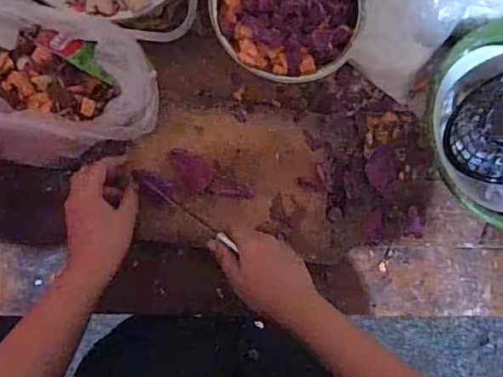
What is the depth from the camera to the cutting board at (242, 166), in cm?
62.3
